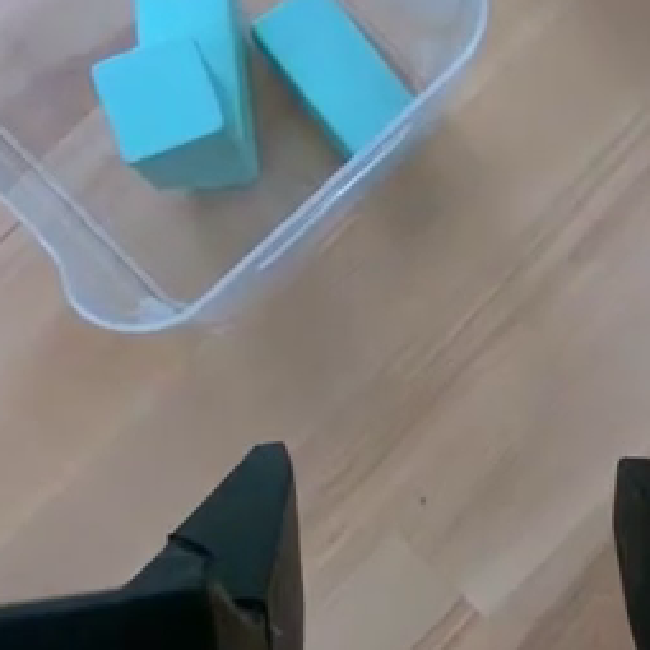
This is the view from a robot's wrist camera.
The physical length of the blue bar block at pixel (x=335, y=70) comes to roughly 5.4 centimetres.
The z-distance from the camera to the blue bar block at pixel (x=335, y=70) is 26.7 centimetres.
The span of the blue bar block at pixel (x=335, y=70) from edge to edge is 2.8 centimetres.
